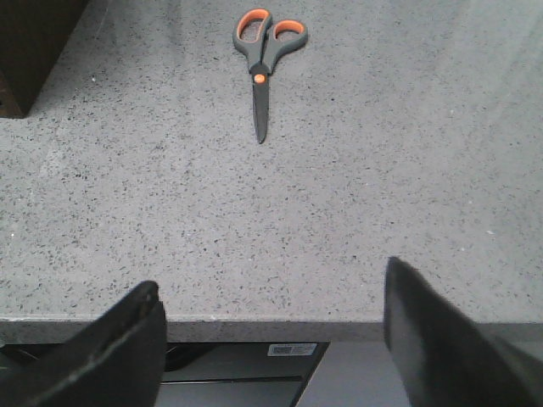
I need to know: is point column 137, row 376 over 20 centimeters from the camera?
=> no
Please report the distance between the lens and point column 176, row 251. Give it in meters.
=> It's 0.285 meters away.
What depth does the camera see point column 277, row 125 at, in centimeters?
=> 37.0 centimeters.
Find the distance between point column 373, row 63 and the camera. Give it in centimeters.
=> It's about 44.2 centimeters away.
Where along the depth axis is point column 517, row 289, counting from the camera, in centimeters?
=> About 28.8 centimeters from the camera.
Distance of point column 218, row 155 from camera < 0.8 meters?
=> yes
